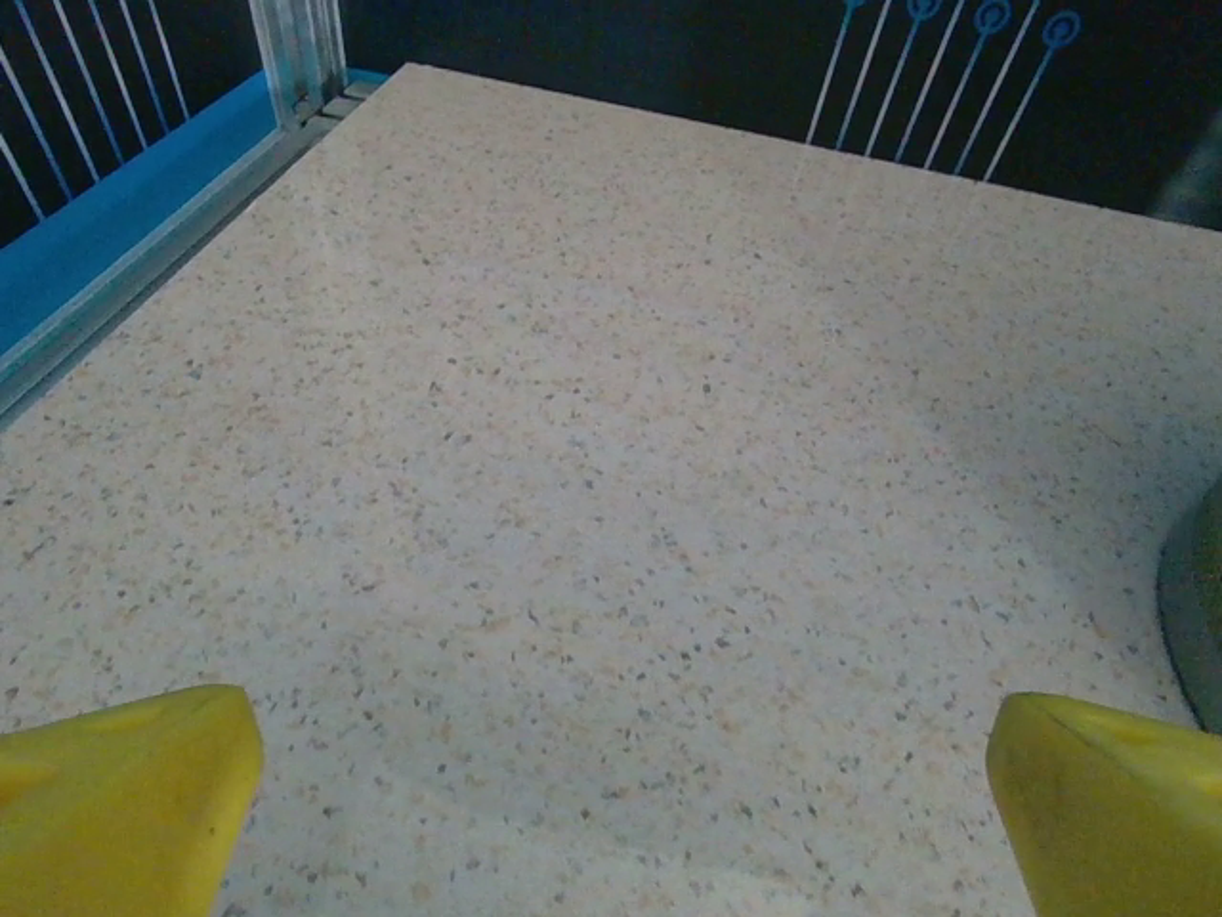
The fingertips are 10.0 cm off the tabletop.
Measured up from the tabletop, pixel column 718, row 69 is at 3.1 cm.
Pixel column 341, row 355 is 0.0 cm above the tabletop.
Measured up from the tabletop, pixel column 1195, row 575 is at 1.6 cm.
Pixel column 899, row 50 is 6.0 cm above the tabletop.
